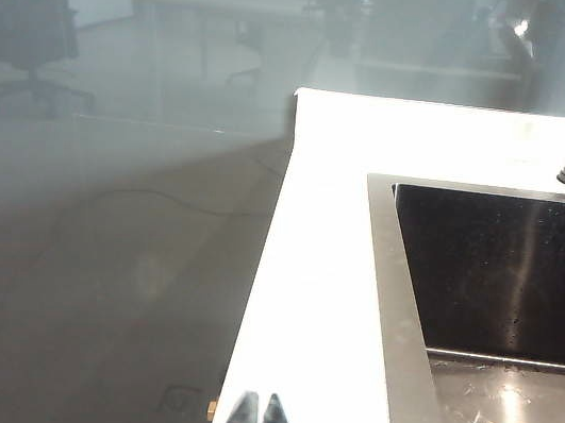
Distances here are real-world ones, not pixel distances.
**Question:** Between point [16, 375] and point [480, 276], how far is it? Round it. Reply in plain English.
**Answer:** About 79 cm.

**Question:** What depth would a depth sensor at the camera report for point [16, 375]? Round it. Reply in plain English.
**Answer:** Approximately 87 cm.

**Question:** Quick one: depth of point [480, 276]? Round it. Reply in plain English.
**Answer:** Its depth is about 51 cm.

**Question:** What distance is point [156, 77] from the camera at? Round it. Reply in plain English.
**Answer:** That's 61 cm.

